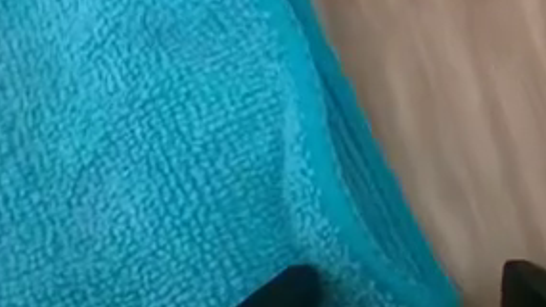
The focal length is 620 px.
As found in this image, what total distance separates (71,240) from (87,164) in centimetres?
1.5

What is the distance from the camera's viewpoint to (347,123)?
0.388 feet

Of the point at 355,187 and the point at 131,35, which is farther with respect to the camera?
the point at 131,35

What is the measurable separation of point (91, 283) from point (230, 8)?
60mm

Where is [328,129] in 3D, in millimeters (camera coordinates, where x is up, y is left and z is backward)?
(4, -10, -115)

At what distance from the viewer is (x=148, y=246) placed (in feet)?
0.39

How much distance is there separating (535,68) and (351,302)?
54mm

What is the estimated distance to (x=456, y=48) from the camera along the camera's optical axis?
0.383 ft

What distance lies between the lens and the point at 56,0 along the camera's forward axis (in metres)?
0.14

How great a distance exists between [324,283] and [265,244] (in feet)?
0.05

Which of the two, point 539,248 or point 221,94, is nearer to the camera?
point 539,248

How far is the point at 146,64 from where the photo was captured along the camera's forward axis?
0.13 m

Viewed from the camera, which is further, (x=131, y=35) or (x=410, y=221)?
(x=131, y=35)

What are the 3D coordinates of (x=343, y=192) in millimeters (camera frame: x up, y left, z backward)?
(-7, -13, -109)

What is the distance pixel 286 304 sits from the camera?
0.283ft

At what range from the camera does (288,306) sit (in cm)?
8.6

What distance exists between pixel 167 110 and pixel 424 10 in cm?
5.4

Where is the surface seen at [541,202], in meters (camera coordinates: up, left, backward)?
(-0.009, -0.047, -0.104)

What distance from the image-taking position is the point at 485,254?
0.11 meters

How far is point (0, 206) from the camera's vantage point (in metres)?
0.13
